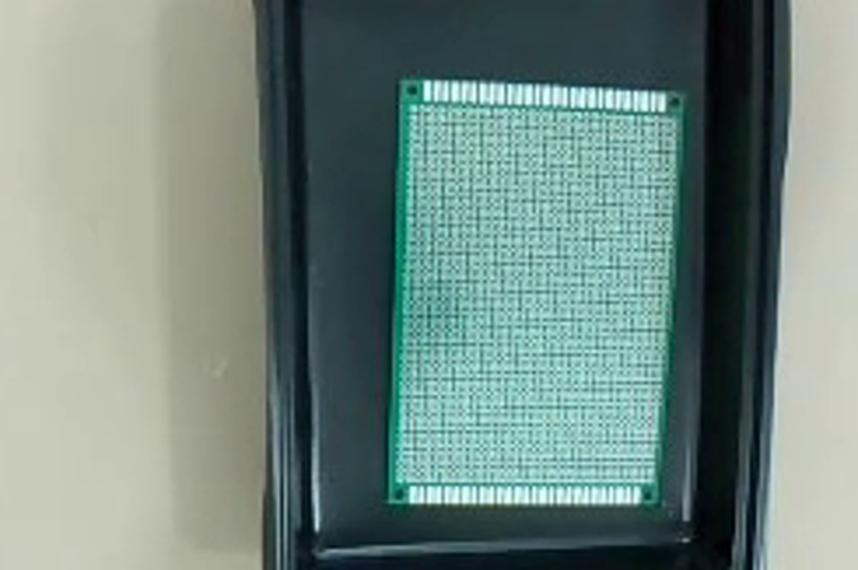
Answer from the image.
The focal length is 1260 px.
<question>From this photo, how wide is the green board seen at (537, 201)?</question>
<answer>About 78 mm</answer>
<question>Okay, and how long is the green board seen at (537, 201)?</question>
<answer>About 119 mm</answer>
<question>I want to know how far the green board seen at (537, 201) is from the camera.</question>
<answer>About 342 mm</answer>
